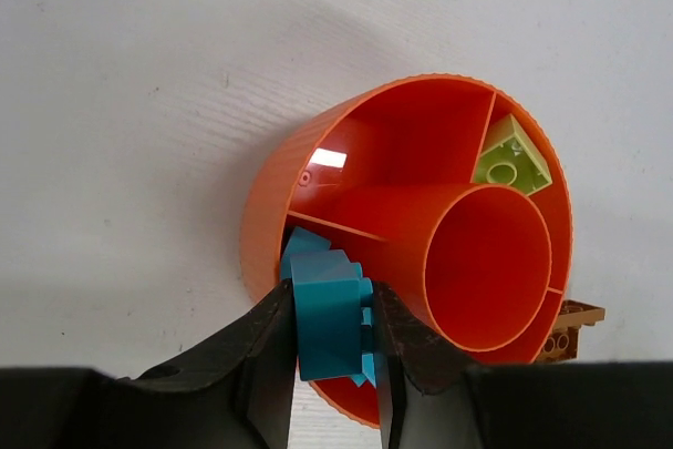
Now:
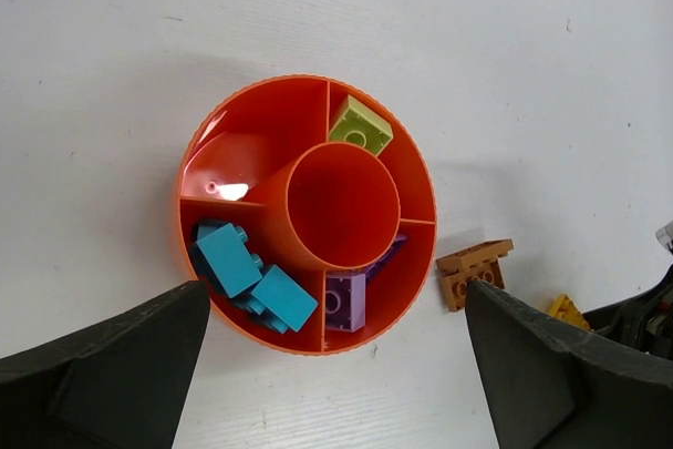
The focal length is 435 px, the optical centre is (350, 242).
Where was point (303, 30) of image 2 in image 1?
[452, 6]
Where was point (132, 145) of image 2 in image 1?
[226, 96]
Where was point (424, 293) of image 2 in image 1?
hidden
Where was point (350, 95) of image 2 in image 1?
[512, 116]
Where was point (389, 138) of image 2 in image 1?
[546, 182]
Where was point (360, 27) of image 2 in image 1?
[514, 19]
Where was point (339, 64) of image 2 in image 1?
[478, 58]
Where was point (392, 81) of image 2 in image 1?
[529, 93]
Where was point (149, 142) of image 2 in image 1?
[247, 97]
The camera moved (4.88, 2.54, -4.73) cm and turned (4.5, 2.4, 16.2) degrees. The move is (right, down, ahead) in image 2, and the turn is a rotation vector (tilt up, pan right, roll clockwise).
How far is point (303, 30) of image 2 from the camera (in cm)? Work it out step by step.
Same point in image 1: (452, 6)
Lens distortion: small
Without the rotation = (452, 6) rotated by (-4.5, -2.4, -16.2) degrees = (368, 34)
Disparity in x = 368 − 303 = 65 px
Pixels from centre = 368 − 350 = 18 px
Depth = (focal length × move right − pixels from centre × move ahead) ÷ disparity = (435 × 4.88 − 18 × (-4.73)) ÷ 65 = (2122.8 − (-85.14)) ÷ 65 = 2207.94 ÷ 65 = 34.0 cm
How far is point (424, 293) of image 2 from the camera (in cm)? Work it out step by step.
Same point in image 1: hidden, so can't triangulate
Estimated depth ≈ 37.0 cm
